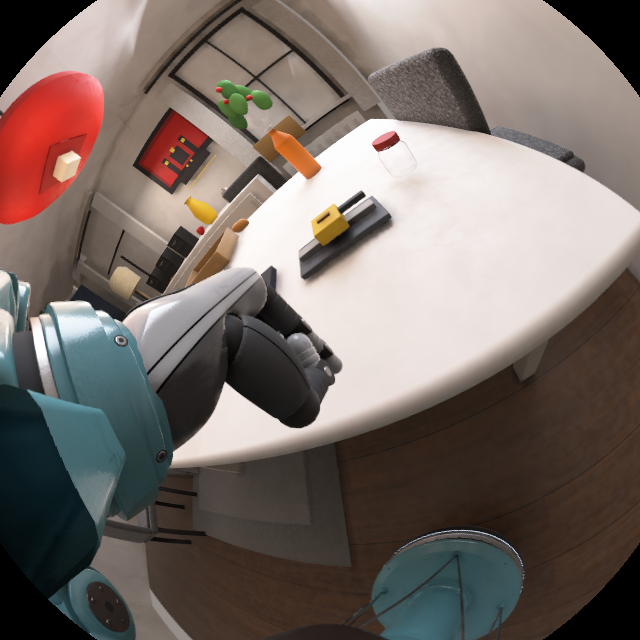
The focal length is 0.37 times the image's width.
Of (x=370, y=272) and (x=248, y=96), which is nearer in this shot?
(x=370, y=272)

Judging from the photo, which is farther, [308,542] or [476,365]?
[308,542]

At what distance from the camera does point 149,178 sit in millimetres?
2010

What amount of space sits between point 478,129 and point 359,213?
380 mm

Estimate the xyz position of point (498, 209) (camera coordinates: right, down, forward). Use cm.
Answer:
(24.1, -14.9, 22.8)

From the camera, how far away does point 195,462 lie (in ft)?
1.390

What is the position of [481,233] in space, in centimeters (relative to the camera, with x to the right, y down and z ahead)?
(20.5, -11.0, 23.6)

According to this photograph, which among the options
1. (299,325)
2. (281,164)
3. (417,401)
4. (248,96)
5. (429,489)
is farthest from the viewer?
(281,164)

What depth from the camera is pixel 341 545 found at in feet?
2.292

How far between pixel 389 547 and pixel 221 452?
84.0 centimetres

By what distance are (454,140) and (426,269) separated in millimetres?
388

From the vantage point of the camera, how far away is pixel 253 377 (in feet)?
0.271

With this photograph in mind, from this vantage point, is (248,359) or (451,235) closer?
(248,359)

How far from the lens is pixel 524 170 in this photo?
212 mm

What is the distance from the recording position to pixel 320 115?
1.744m

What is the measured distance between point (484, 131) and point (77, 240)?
4.382 m

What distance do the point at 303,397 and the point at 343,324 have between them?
234mm

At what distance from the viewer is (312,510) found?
2.909 feet

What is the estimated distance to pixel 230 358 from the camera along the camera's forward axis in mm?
80

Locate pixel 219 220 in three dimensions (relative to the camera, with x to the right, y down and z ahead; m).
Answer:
(-0.849, -0.840, 1.740)

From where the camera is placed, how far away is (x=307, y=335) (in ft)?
0.500

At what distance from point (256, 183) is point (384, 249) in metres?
1.652

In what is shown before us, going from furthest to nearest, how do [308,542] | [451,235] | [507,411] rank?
[308,542] > [507,411] > [451,235]
